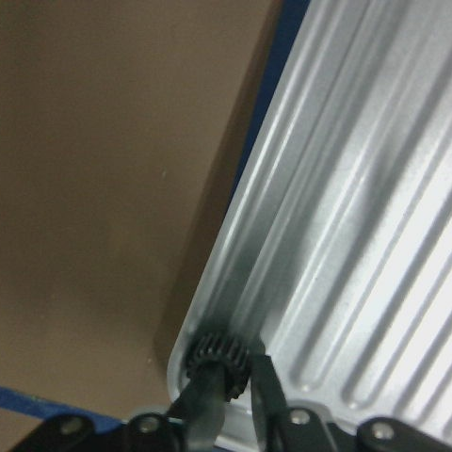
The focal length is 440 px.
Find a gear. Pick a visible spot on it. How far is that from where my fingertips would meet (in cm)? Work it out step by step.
Where the fingertips would meet: pixel (230, 383), depth: about 16.0 cm
Gear: pixel (217, 347), depth: about 15.2 cm
Ahead = object depth - fingertip depth = 15.2 - 16.0 = -0.8 cm
Right of the fingertips: about -0.5 cm
Down from the fingertips: about -1.5 cm
Distance = sqrt(ahead^2 + right^2 + down^2) = sqrt((-0.8)^2 + (-0.5)^2 + (-1.5)^2) = 1.8 cm
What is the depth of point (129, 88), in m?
0.14
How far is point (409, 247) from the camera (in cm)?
14.4
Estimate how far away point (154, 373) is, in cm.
16.7
